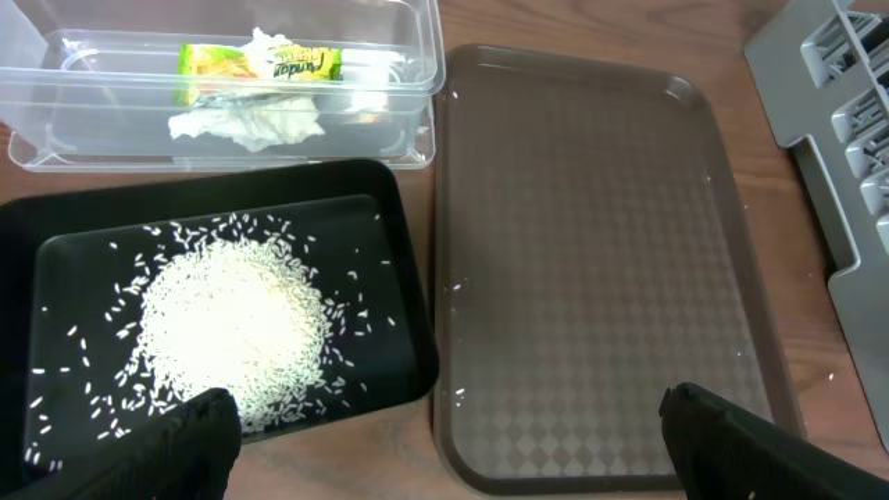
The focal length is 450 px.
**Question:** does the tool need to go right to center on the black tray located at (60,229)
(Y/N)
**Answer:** N

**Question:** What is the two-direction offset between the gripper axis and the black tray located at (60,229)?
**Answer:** Go 28.0 centimeters left and 5.6 centimeters down.

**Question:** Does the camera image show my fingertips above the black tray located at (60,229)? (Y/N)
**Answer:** N.

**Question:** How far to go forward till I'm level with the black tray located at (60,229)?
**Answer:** 22.4 centimeters ahead.

